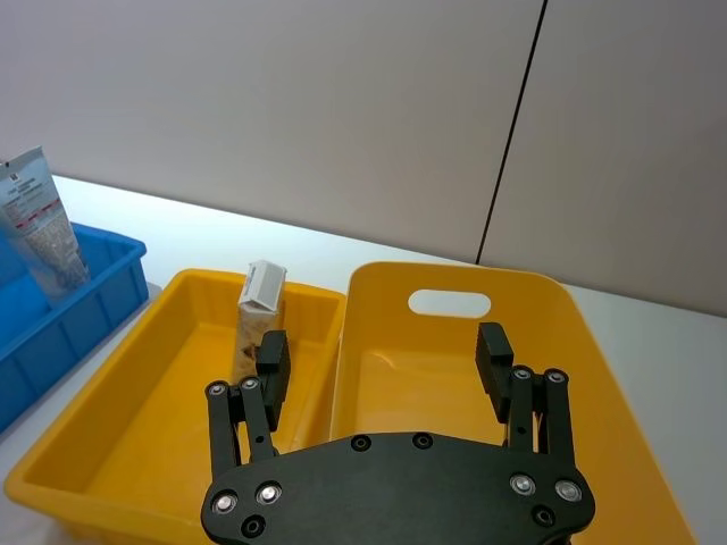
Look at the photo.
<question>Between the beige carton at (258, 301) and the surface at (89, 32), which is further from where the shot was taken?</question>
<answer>the surface at (89, 32)</answer>
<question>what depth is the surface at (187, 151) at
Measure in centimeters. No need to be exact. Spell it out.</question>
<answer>sixty centimetres</answer>
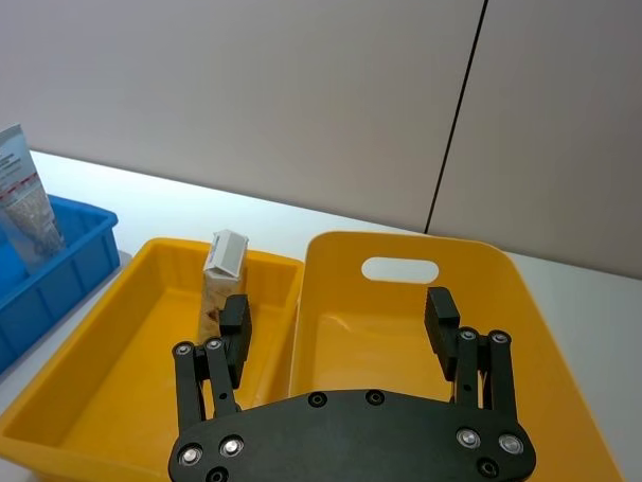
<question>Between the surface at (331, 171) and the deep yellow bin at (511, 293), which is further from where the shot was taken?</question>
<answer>the surface at (331, 171)</answer>
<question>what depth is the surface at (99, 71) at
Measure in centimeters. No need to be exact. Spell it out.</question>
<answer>fifty-seven centimetres</answer>
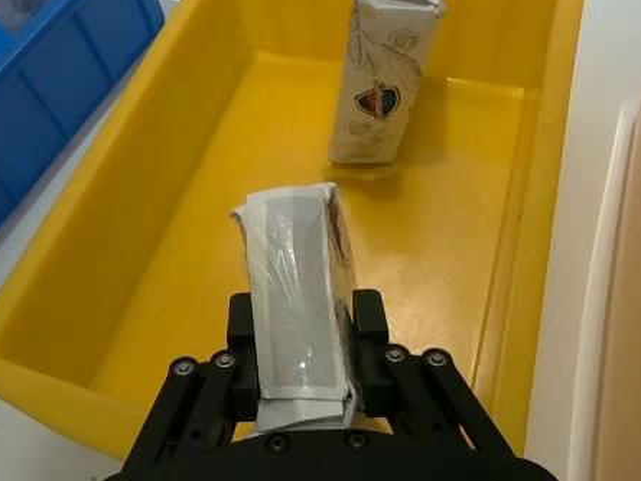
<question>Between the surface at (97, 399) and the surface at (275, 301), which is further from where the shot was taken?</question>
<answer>the surface at (97, 399)</answer>
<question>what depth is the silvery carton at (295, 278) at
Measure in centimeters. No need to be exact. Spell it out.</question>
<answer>fifteen centimetres</answer>
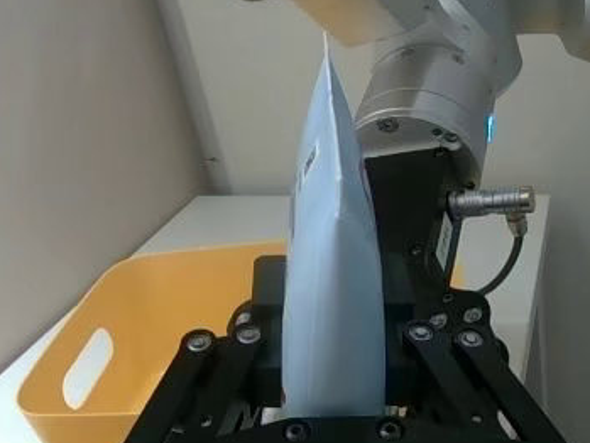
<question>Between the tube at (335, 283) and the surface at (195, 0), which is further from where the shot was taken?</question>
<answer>the surface at (195, 0)</answer>
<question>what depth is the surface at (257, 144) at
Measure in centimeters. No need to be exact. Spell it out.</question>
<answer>eighty-nine centimetres</answer>
